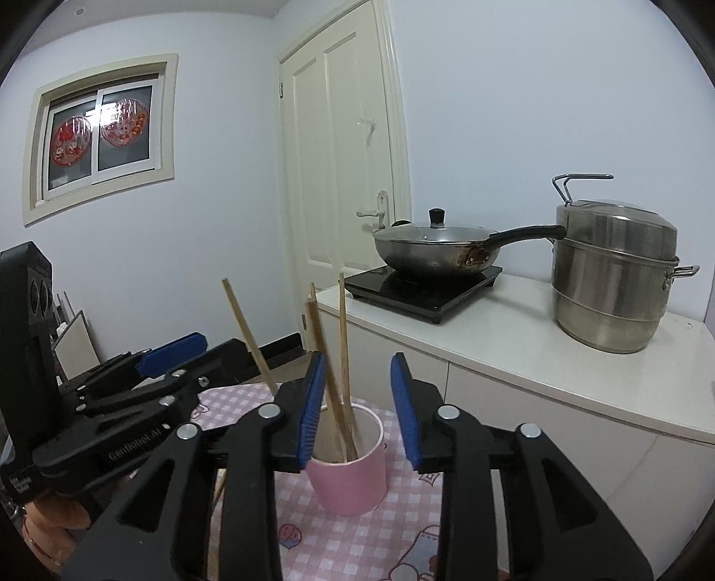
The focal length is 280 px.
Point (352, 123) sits 1.043 m from the camera.
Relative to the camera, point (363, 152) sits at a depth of 1.050 m.
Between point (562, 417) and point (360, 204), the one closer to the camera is point (562, 417).
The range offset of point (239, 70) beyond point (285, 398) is 1.126 m.
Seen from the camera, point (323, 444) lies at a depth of 0.252 m.
